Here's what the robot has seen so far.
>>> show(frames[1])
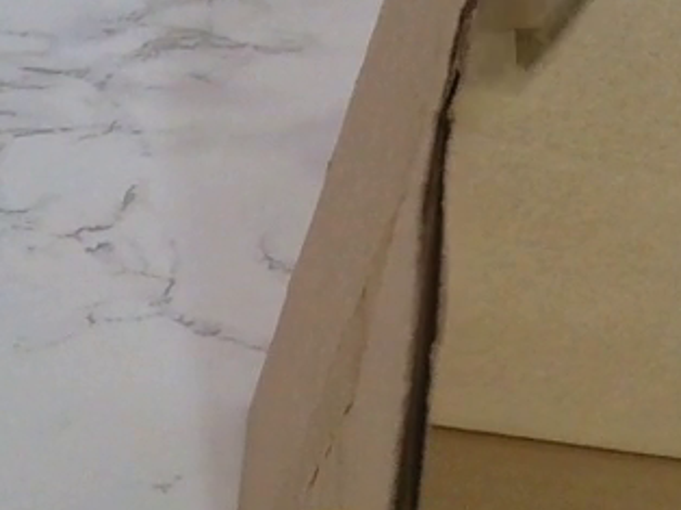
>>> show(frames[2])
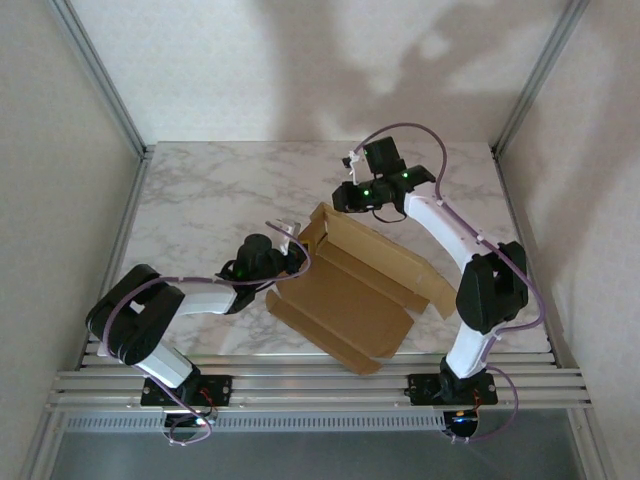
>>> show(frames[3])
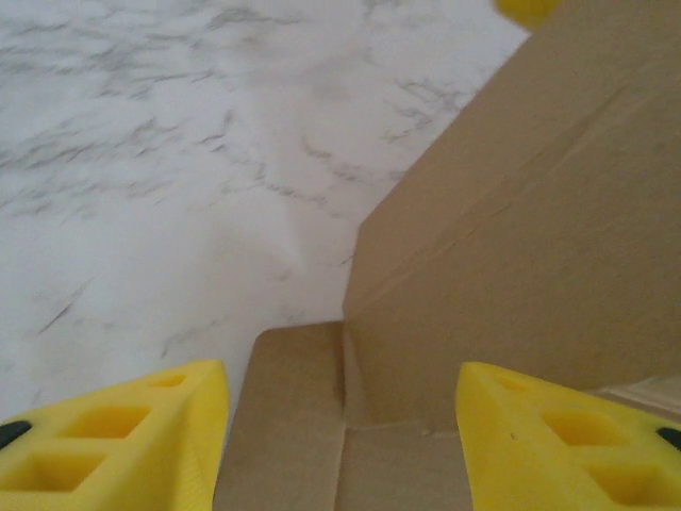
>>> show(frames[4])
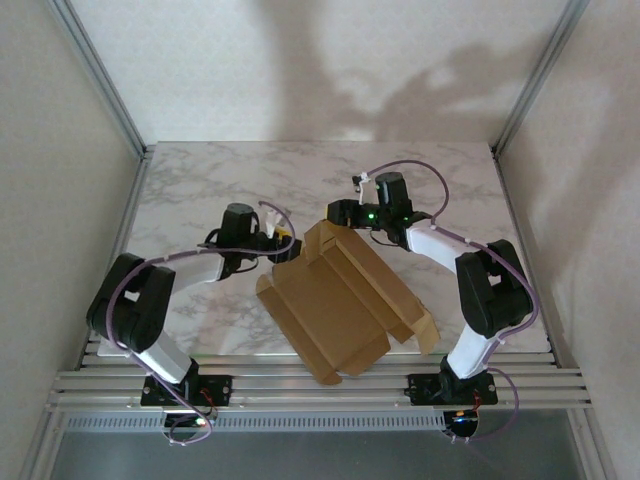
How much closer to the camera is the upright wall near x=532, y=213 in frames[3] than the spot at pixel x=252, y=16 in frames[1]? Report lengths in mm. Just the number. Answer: 230
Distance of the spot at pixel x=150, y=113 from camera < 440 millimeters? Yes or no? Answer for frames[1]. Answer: Yes
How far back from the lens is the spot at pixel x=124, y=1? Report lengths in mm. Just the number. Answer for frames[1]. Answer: 317
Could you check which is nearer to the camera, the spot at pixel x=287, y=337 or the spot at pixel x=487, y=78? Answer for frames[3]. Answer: spot at pixel x=287, y=337
